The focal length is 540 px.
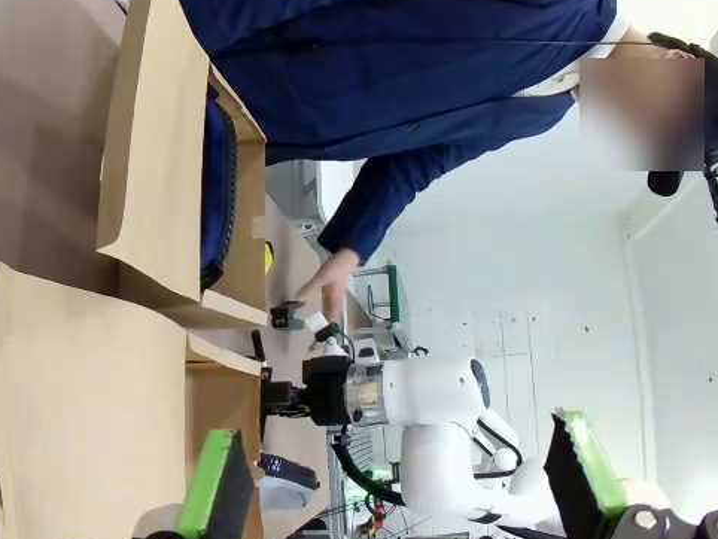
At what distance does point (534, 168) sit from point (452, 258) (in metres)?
0.961

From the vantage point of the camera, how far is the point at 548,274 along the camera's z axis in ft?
13.161

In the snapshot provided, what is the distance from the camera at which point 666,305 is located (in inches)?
137.26

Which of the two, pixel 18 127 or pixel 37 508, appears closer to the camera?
pixel 37 508

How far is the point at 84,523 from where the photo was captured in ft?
0.843

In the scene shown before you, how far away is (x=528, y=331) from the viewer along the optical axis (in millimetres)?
3926

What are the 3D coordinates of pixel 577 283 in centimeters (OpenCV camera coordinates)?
(169.7, 9.9, 397.6)

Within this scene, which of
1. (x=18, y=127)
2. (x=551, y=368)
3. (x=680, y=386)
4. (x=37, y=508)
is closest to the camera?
(x=37, y=508)

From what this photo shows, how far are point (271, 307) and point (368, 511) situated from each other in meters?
1.561

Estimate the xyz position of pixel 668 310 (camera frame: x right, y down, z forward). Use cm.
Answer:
(223.3, 27.6, 346.3)

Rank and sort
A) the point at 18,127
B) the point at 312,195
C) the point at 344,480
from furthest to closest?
the point at 344,480, the point at 312,195, the point at 18,127

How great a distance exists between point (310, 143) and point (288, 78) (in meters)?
0.133

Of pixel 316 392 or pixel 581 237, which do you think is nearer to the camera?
pixel 316 392

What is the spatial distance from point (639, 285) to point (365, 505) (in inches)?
117.56

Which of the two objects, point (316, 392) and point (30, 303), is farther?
point (316, 392)

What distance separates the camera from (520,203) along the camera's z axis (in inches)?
157.00

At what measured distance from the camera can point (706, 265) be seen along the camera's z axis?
2.973 m

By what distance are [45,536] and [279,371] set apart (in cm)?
68.3

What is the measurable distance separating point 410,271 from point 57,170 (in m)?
3.785

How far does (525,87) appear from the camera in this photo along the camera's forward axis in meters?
0.772

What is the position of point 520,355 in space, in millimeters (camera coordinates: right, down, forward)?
(1211, 637, 3893)

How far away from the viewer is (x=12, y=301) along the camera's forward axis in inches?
9.59

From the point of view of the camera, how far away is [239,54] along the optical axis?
745mm
